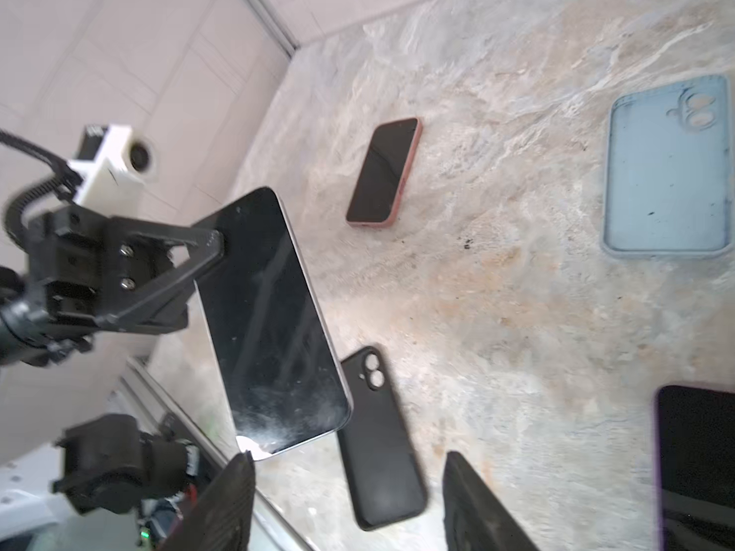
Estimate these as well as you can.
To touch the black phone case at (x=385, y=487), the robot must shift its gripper 45mm right, 210mm down and 134mm forward.
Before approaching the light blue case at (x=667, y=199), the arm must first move 261mm right and 24mm up.
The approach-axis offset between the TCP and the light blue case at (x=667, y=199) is 198mm.
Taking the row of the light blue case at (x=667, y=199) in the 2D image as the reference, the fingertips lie below it.
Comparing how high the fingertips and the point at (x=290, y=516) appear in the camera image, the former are higher.
